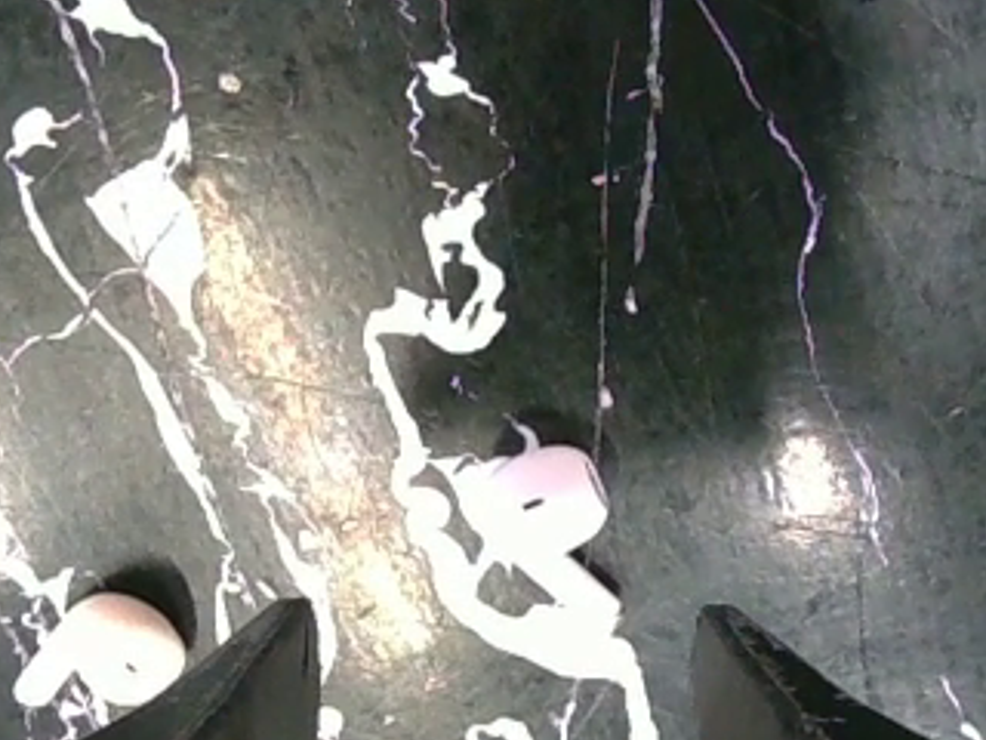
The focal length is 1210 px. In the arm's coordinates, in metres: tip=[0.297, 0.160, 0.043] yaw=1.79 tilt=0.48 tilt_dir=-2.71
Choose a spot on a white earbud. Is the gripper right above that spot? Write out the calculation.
White earbud: pixel (112, 642)
Spot straight below the gripper: (517, 545)
Error right in the image ≈ -0.063 m
Error up in the image ≈ -0.020 m
Image right, in the arm's axes = (cos(yaw), sin(yaw)) = (cos(1.79), sin(1.79)) = (-0.217, 0.976)
Image up, in the arm's axes = (-sin(yaw), cos(yaw)) = (-0.976, -0.217)
Move = error right × image right + error up × image up = -0.063 × (-0.217, 0.976) + (-0.020) × (-0.976, -0.217) = (0.033, -0.057) m
New position = tip + move = (0.297, 0.160) + (0.033, -0.057) = (0.330, 0.103) m
Length of the move = √(0.033² + (-0.057)²) = 0.066 m
Lined up (within 0.02 m)? 0.066 ≥ 0.02, so no
